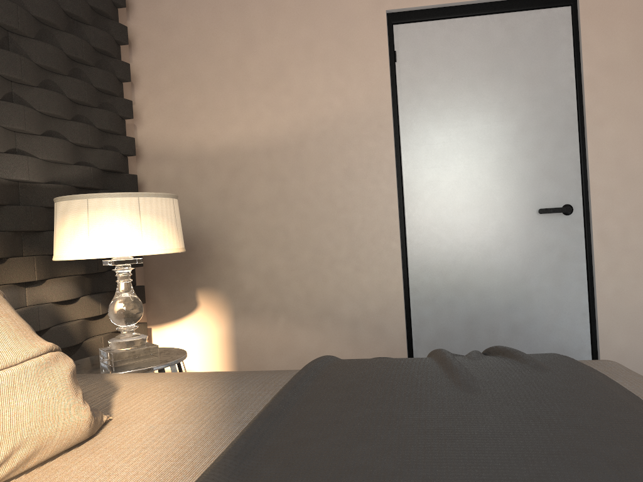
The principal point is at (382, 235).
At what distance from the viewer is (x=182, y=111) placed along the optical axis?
10.2 ft

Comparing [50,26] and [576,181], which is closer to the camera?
[50,26]

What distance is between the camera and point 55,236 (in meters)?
1.98

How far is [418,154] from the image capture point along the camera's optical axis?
301 centimetres

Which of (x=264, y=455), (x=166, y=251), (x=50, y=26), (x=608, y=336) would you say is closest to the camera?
(x=264, y=455)

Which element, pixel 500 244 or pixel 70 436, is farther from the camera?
pixel 500 244

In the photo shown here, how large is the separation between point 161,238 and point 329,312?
120cm

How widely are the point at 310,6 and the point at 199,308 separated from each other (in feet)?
5.85

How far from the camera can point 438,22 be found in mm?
2983

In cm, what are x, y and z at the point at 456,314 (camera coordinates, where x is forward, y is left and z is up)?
(300, -40, -43)

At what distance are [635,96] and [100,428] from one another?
2.79 metres

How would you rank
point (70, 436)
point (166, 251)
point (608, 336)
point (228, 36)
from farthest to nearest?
point (228, 36), point (608, 336), point (166, 251), point (70, 436)

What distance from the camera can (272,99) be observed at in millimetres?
3045

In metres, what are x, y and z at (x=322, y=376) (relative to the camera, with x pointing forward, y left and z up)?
(1.07, 0.12, -0.27)

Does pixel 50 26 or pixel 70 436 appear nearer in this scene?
pixel 70 436

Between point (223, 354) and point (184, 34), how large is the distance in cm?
181

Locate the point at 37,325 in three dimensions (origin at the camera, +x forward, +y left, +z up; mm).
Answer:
(2181, 1362, -355)

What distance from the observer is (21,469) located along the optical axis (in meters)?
0.72

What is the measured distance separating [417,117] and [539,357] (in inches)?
77.9

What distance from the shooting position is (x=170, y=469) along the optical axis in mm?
725

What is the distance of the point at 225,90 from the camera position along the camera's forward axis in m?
3.08

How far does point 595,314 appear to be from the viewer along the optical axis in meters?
2.90

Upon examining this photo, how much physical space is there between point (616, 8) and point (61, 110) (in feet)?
8.84
